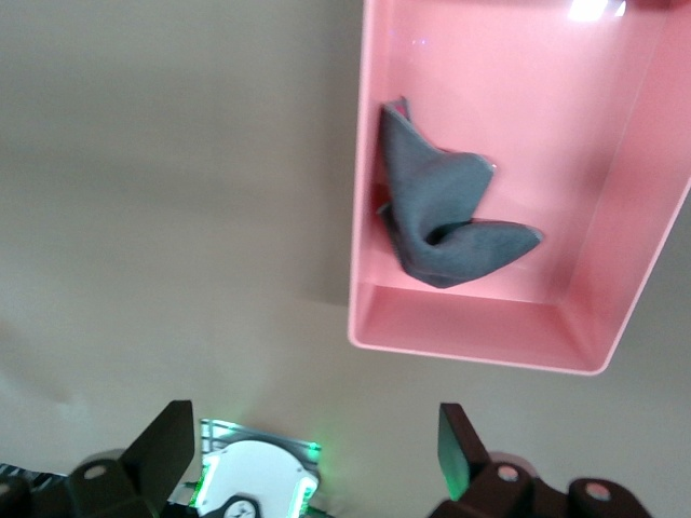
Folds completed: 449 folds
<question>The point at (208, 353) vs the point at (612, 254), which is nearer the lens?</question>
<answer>the point at (612, 254)</answer>
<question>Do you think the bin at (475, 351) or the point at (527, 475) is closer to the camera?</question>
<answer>the point at (527, 475)</answer>
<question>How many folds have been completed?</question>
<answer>449 folds have been completed.</answer>
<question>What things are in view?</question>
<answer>A pink bin, a grey-blue cloth, a pale surface and parts of a gripper.</answer>
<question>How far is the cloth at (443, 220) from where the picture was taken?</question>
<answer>roughly 39.9 cm</answer>
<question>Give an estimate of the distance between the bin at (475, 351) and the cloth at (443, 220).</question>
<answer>roughly 13.1 cm</answer>
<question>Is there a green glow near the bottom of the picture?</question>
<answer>Yes, there is a green glow near the bottom.</answer>
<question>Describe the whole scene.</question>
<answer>A pink plastic container sits on a plain, pale surface with a crumpled grey-blue cloth inside it. Dark gripper parts show along the bottom edge, with a white device glowing green between them.</answer>
